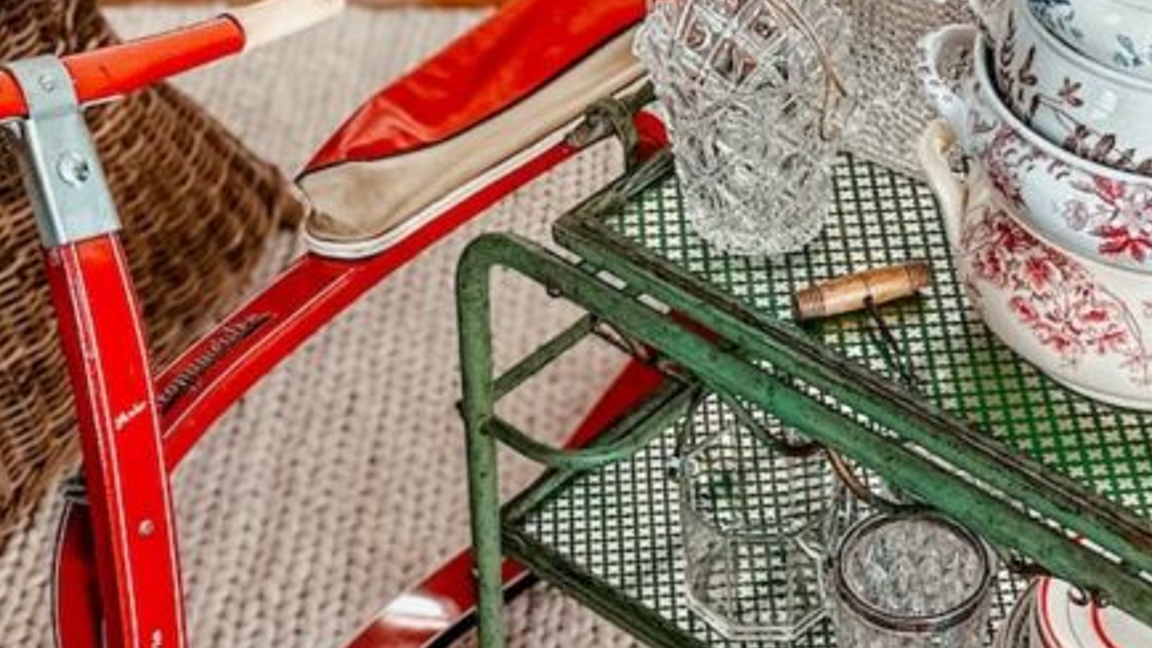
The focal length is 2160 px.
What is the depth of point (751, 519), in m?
1.474
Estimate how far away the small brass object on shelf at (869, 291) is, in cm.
117.7
